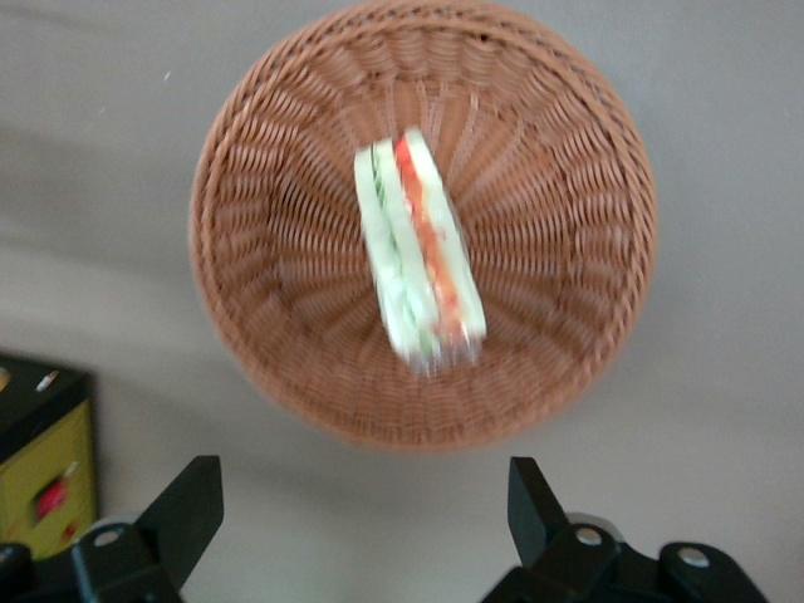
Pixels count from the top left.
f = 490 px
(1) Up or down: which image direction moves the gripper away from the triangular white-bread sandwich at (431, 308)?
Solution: down
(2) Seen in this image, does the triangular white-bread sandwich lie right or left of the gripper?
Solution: right
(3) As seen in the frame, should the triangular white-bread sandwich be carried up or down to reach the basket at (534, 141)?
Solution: up
